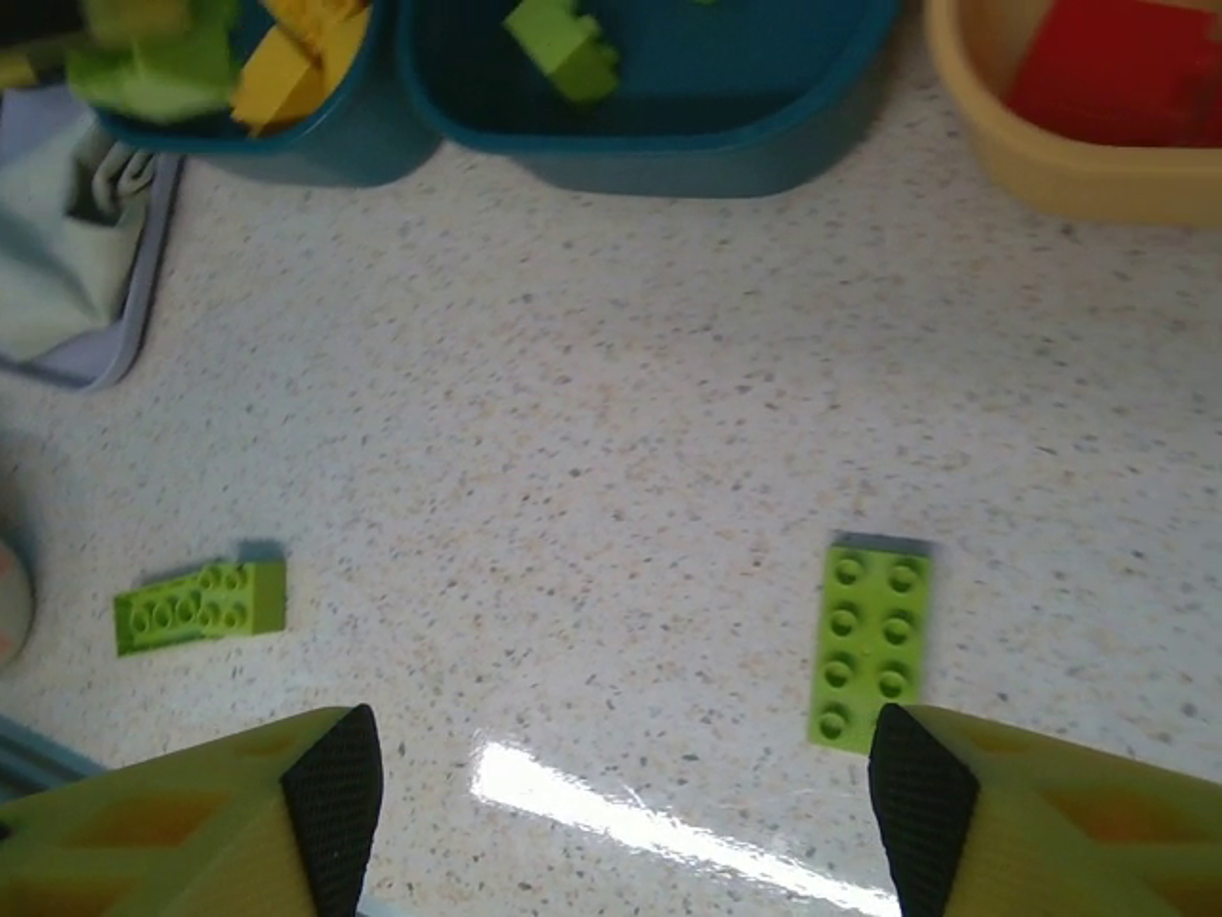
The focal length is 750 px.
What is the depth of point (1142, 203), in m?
0.197
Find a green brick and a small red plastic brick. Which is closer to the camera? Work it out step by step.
Green brick: at (875, 577), depth ≈ 23.3 cm
Small red plastic brick: at (1117, 71), depth ≈ 19.8 cm
Compare the depths: 19.8 < 23.3
Closer to the camera: small red plastic brick
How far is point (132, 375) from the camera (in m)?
0.391
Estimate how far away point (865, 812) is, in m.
0.238
